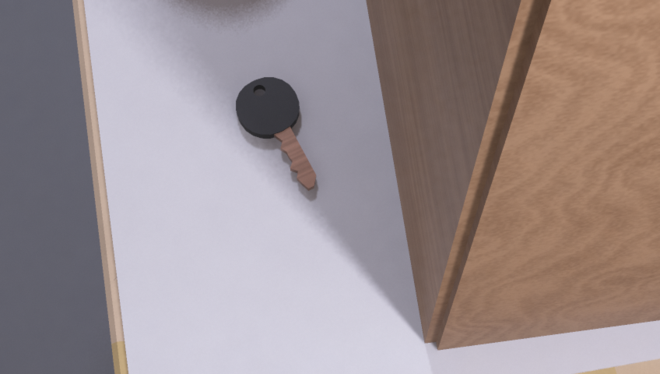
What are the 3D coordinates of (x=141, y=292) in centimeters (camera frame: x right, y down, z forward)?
(-5.8, 3.2, 38.6)

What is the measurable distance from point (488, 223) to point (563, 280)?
5.9cm

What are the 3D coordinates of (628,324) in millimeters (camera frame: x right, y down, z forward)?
(91, 42, 383)

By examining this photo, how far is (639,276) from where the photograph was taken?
1.101ft

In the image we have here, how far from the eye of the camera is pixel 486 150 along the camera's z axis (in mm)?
246

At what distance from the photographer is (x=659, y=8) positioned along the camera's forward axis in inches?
7.69

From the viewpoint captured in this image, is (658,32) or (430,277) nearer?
(658,32)

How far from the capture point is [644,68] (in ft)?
0.704

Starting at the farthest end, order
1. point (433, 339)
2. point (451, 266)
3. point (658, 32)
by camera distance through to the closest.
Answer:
1. point (433, 339)
2. point (451, 266)
3. point (658, 32)

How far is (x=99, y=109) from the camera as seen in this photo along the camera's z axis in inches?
16.12

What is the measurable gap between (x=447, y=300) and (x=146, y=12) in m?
0.153

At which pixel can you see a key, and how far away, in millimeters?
(275, 121), 405 millimeters

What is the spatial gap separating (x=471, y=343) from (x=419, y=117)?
84 millimetres

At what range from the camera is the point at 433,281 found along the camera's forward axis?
340 mm

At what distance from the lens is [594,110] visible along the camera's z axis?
22.8 cm

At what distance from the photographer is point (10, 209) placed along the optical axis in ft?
3.825

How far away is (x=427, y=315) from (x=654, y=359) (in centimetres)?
7.3

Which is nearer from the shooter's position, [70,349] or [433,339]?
[433,339]
